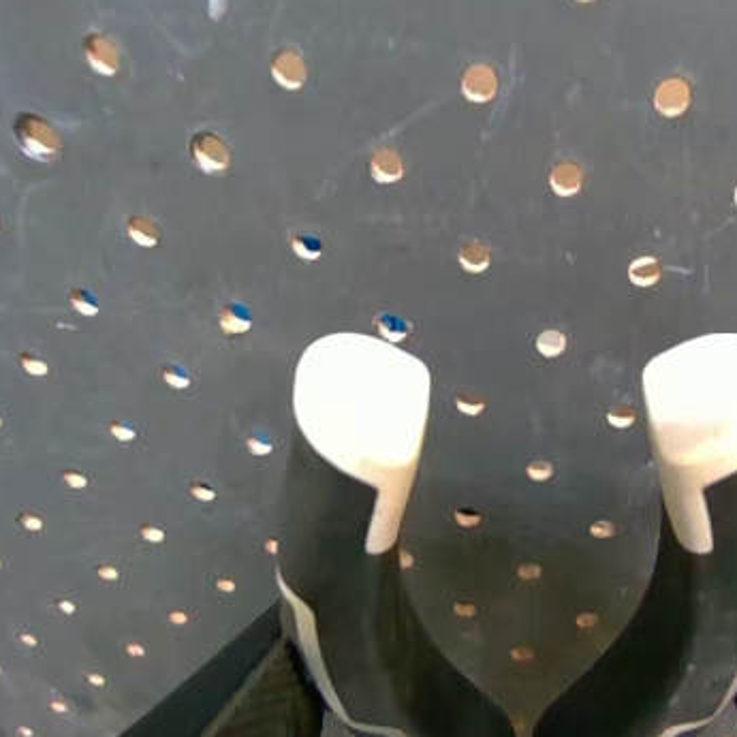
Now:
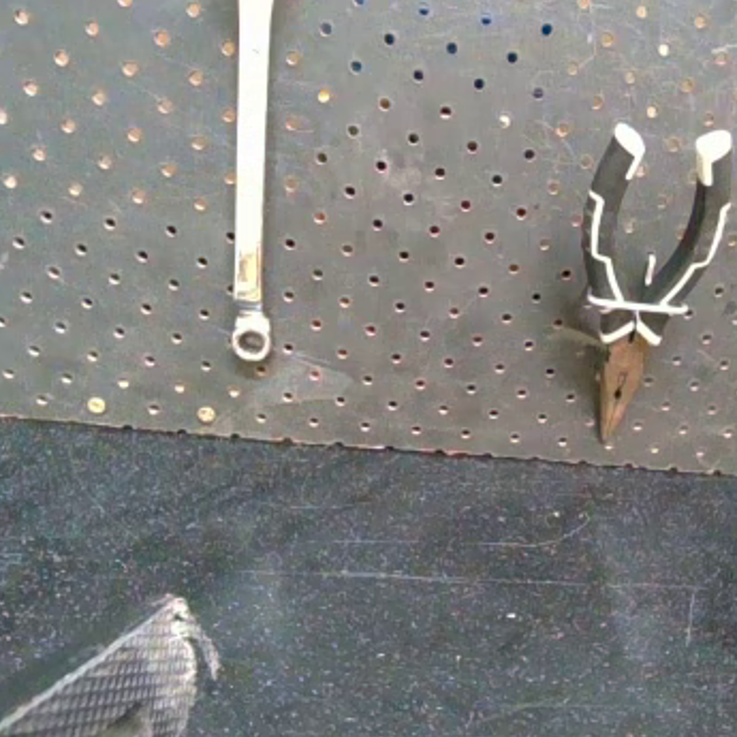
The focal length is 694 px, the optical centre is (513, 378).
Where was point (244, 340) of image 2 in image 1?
out of view
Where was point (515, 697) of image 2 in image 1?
out of view
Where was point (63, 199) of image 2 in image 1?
out of view
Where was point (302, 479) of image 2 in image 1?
out of view
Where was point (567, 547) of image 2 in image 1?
out of view
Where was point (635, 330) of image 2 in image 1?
out of view
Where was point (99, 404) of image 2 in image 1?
out of view
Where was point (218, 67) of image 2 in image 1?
out of view
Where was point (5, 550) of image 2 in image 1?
out of view
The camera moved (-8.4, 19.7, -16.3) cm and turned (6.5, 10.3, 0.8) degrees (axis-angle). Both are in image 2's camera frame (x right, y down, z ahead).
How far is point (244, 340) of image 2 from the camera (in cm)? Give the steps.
Match in image 1: out of view, so can't triangulate
Depth by eye ≈ 34.2 cm
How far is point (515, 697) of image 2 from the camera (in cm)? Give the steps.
Match in image 1: out of view, so can't triangulate
Depth by eye ≈ 26.2 cm
